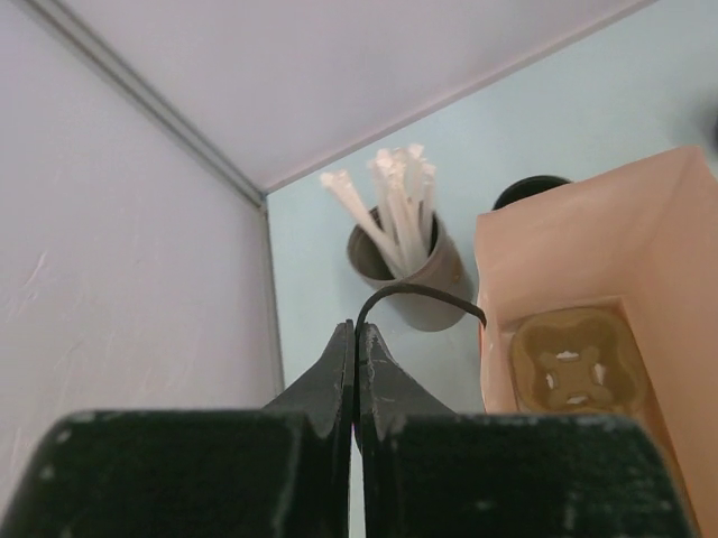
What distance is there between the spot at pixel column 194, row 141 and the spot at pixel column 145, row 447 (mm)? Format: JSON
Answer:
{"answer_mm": 754}
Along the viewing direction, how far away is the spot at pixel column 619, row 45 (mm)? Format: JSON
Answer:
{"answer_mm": 629}
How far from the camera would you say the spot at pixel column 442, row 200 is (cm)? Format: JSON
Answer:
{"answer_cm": 64.4}
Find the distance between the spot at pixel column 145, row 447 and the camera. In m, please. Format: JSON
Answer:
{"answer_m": 0.032}
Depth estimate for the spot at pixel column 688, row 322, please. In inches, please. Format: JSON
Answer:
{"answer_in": 11.7}
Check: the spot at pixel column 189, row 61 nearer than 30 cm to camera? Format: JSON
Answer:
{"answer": false}
